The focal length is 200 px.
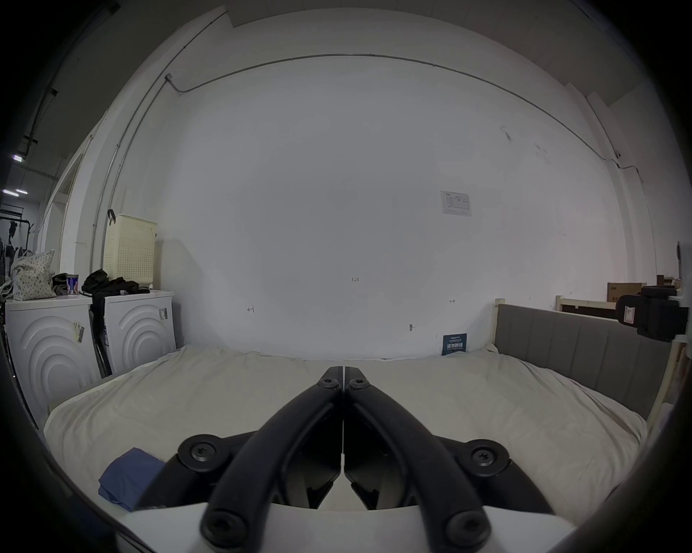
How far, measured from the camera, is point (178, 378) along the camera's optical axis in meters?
0.613

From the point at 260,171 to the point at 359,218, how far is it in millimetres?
749

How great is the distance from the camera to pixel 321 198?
3.887ft

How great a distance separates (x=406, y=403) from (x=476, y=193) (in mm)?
1381

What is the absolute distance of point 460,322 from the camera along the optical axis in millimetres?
1174

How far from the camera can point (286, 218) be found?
3.884 ft

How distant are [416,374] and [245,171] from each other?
160.8 centimetres

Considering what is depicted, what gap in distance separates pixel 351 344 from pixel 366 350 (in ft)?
0.315

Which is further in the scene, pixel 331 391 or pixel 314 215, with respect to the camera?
pixel 314 215

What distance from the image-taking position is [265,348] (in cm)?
117.2

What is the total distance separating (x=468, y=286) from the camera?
1177 mm

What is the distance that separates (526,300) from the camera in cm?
117.3

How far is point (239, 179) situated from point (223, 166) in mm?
213

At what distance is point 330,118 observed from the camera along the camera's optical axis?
3.902ft

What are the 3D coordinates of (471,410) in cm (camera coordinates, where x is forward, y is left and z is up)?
(52.3, -43.2, -45.7)

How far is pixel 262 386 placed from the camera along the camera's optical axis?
2.372 ft

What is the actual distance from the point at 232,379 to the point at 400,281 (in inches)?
40.12

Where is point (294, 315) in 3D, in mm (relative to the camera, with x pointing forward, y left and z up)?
(1176, 305, -221)

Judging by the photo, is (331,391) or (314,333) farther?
(314,333)

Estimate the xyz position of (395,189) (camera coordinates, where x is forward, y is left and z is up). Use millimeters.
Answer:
(1185, -304, 549)

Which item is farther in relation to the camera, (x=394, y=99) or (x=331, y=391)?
(x=394, y=99)
